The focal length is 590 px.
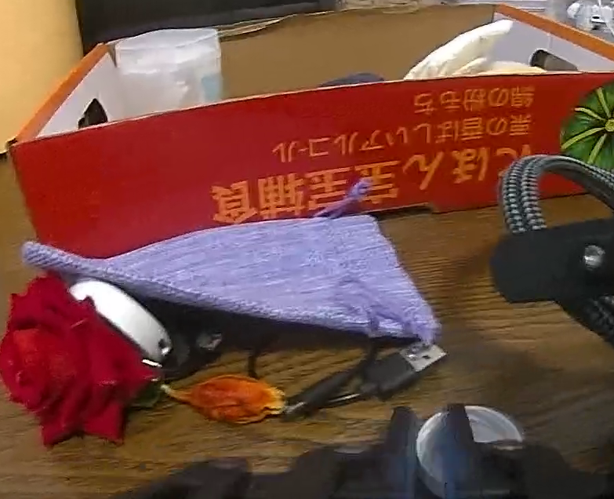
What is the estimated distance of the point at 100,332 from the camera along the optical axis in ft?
0.558

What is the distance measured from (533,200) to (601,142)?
0.147 m

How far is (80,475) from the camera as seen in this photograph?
0.168 m

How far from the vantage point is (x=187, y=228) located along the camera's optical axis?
0.861ft

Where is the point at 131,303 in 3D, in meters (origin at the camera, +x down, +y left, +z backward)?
(0.016, 0.055, -0.175)

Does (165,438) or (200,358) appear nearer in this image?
(165,438)

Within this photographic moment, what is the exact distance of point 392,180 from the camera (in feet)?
0.875

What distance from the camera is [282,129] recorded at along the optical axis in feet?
0.805

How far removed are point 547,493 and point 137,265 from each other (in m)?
0.205

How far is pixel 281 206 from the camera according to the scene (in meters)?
0.265

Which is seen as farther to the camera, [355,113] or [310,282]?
[355,113]

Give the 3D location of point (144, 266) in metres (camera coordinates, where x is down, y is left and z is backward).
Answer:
(0.007, 0.070, -0.246)

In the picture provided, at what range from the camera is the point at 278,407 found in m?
0.181

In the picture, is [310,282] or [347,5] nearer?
[310,282]

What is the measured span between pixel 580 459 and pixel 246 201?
174 millimetres

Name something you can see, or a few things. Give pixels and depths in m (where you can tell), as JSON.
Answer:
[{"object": "small clear lid", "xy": [493, 424]}, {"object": "red box", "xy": [341, 162], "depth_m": 0.257}]

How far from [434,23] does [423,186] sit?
9.47 inches

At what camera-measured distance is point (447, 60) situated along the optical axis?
299mm
